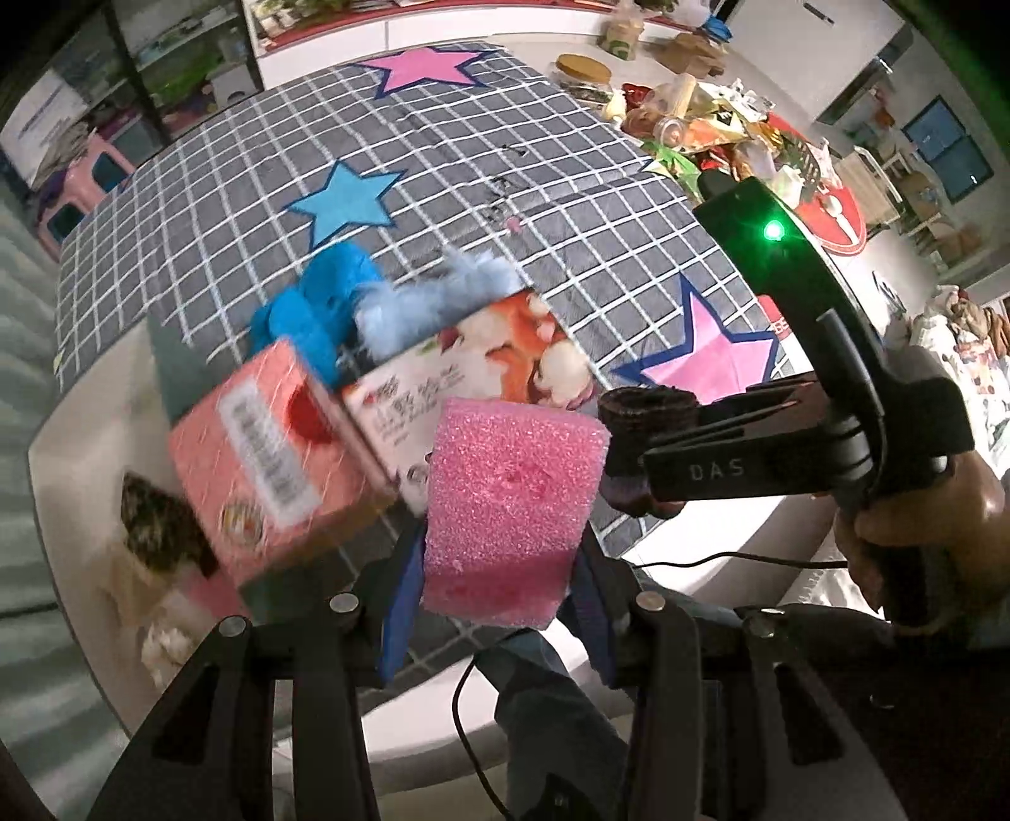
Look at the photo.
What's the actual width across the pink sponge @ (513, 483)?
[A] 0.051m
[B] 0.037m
B

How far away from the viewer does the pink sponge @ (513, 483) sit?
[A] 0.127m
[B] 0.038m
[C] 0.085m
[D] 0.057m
C

